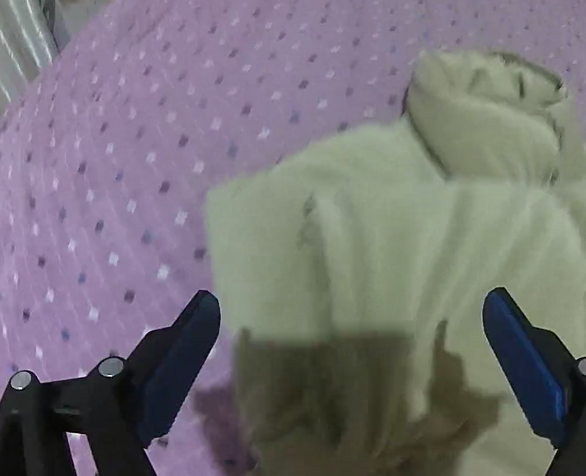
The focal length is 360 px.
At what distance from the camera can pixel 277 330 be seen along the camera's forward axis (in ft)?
0.653

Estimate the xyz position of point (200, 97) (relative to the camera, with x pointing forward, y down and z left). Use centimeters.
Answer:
(35.4, -14.5, 10.3)

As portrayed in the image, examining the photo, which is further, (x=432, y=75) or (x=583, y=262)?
(x=432, y=75)

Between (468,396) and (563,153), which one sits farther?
(563,153)

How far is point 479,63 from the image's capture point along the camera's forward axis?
0.298 m

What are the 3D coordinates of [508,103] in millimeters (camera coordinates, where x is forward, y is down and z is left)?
(266, -120, -194)

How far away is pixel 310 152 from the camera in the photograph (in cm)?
27.7

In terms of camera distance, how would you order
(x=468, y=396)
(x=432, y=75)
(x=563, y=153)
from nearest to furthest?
(x=468, y=396), (x=563, y=153), (x=432, y=75)

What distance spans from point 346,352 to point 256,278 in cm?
7.1

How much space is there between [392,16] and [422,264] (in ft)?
1.404

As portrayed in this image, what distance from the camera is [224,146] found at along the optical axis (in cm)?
32.4

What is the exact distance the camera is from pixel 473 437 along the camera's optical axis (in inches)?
6.52

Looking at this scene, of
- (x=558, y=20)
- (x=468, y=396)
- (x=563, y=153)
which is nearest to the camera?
(x=468, y=396)

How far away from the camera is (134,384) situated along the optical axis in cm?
7.2

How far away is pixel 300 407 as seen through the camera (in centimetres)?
18.2

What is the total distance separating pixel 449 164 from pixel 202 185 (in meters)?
0.208

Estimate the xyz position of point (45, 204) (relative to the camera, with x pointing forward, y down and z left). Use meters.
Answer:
(0.293, -0.024, 0.248)

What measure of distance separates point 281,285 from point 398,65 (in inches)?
12.54

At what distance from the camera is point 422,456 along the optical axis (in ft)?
0.551

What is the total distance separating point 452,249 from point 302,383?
0.109 metres

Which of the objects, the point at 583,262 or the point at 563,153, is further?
the point at 563,153

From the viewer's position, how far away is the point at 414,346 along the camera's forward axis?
0.571ft

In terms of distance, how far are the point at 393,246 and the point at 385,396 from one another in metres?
0.082
